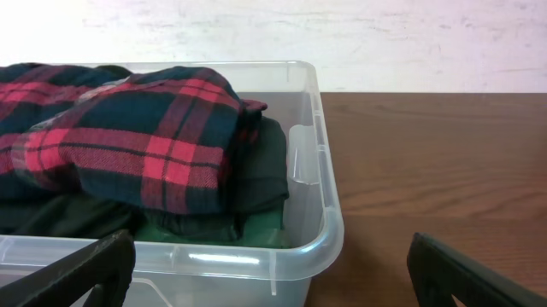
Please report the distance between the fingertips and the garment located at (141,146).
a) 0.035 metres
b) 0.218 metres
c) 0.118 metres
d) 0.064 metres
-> c
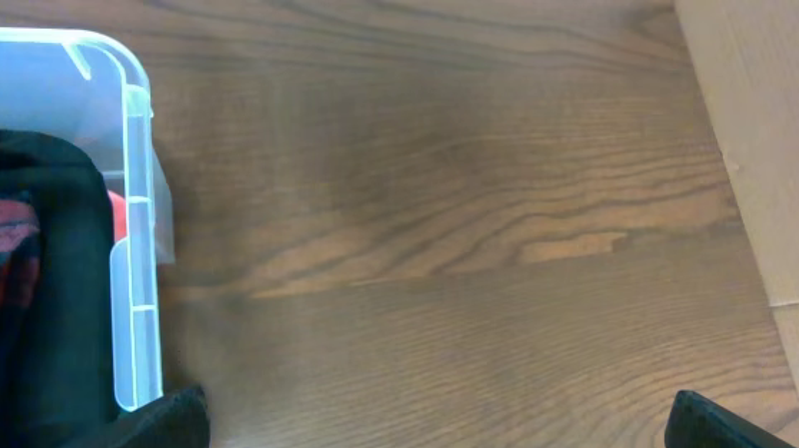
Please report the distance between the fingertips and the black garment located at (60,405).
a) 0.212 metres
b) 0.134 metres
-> a
